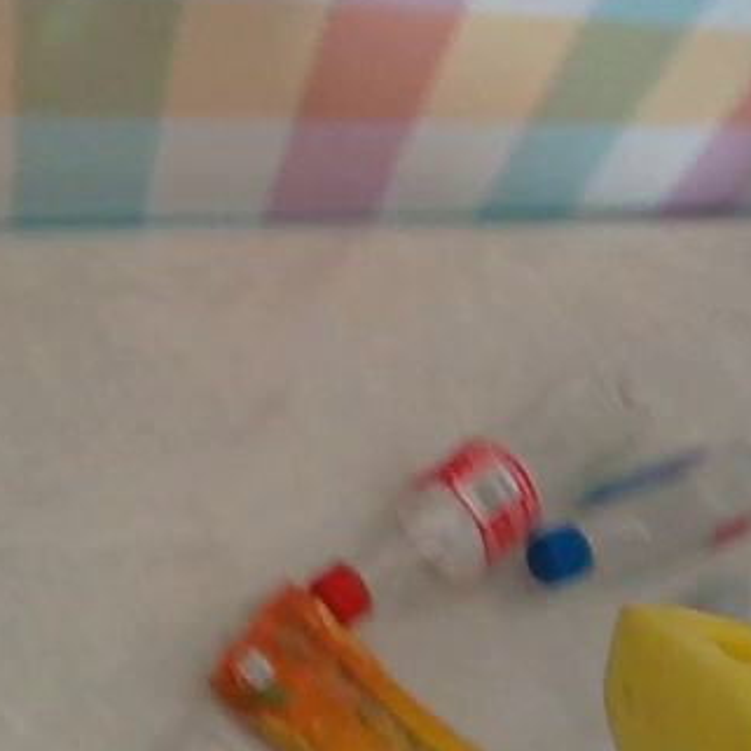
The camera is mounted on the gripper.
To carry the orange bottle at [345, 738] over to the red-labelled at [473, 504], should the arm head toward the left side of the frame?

No

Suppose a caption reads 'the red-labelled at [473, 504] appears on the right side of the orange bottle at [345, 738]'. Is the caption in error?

No

